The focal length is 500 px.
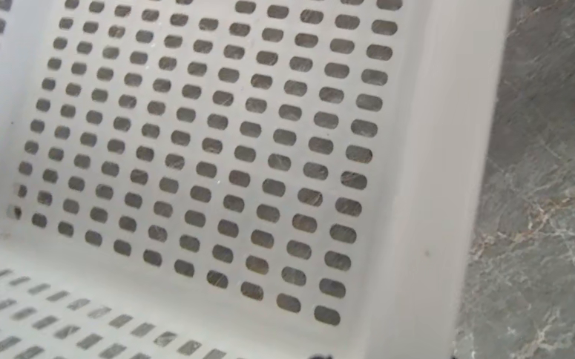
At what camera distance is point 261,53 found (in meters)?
0.190

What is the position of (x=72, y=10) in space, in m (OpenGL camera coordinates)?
(-0.092, 0.071, -0.231)

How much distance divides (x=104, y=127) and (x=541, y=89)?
6.95 inches

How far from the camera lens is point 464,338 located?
0.585 feet

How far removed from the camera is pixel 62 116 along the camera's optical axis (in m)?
0.232

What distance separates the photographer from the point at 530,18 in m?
0.170

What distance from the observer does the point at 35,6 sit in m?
0.233

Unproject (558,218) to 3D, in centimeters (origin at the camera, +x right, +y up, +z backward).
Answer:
(9.6, -1.3, -16.5)

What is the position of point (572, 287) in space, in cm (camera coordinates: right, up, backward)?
(9.8, -3.5, -16.3)

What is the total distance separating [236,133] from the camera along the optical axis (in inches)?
7.62

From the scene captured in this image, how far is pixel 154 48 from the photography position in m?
0.214

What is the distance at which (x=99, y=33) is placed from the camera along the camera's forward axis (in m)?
0.225

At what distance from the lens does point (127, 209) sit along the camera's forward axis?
0.217 meters
